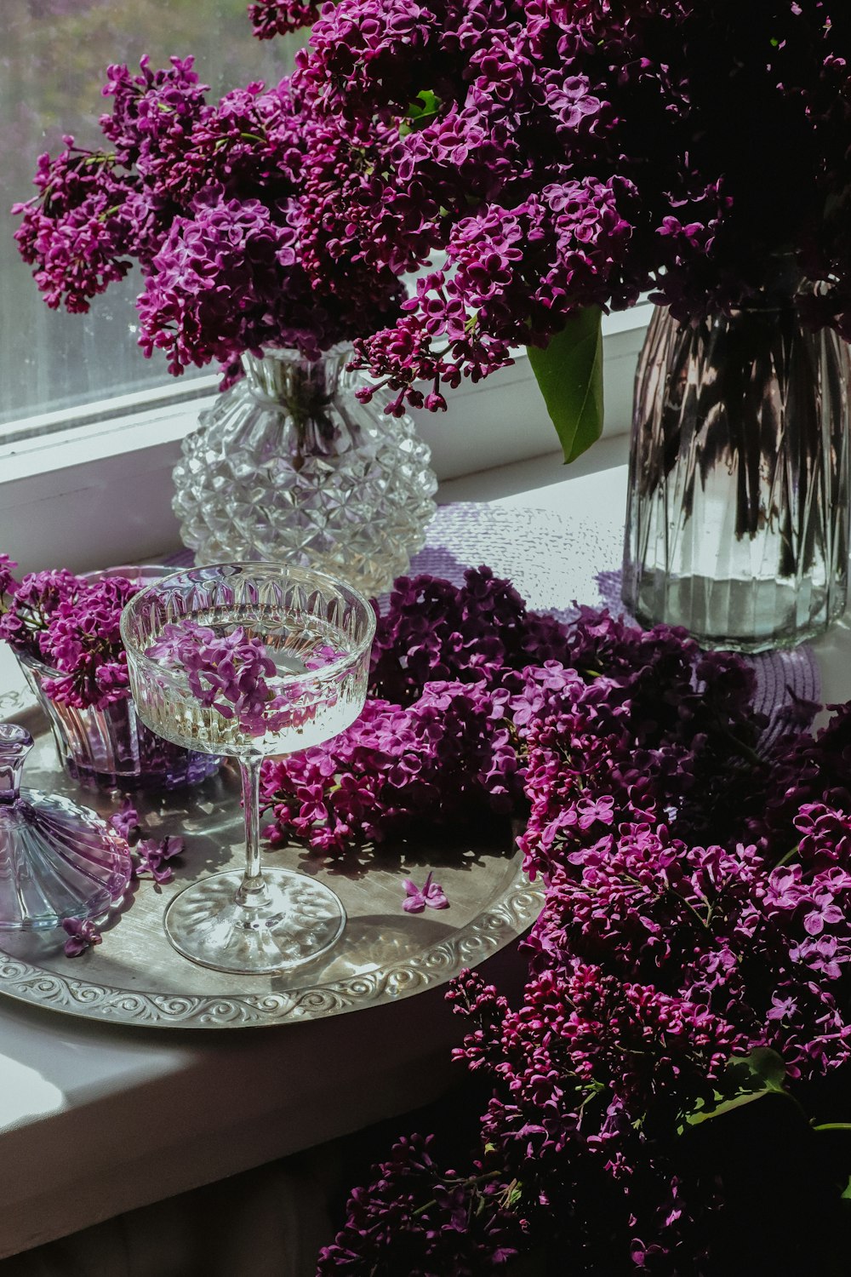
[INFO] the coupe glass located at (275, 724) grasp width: 8.0 cm
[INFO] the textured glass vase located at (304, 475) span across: 11.7 cm
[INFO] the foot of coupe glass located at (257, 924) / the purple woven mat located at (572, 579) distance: 32.6 cm
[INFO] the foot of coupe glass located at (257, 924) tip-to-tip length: 6.8 cm
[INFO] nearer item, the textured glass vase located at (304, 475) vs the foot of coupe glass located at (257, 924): the foot of coupe glass
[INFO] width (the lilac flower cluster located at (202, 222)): 16.0 cm
